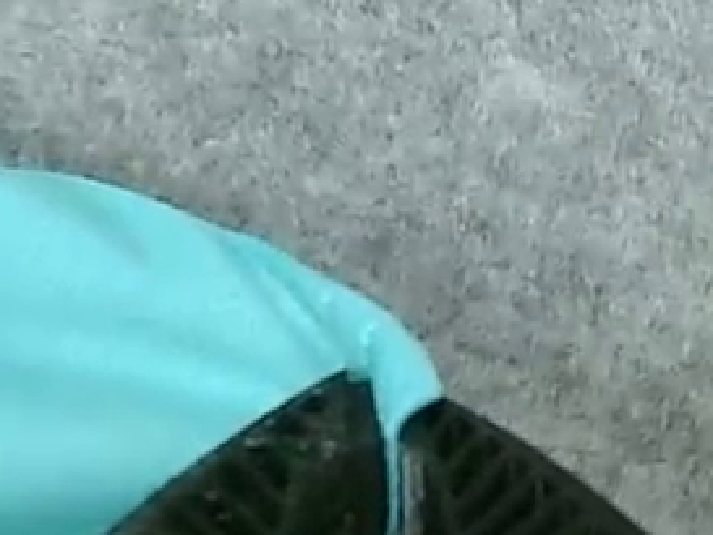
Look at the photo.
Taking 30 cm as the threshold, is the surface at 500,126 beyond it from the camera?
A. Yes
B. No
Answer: B. No
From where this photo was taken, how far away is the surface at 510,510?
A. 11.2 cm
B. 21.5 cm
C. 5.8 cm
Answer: A. 11.2 cm
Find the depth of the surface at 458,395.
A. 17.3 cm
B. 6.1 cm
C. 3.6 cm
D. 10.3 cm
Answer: A. 17.3 cm
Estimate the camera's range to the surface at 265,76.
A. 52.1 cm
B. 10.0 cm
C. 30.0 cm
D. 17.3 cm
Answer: D. 17.3 cm
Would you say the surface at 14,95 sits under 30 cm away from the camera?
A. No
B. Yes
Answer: B. Yes
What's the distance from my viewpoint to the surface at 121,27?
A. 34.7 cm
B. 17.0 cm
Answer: B. 17.0 cm
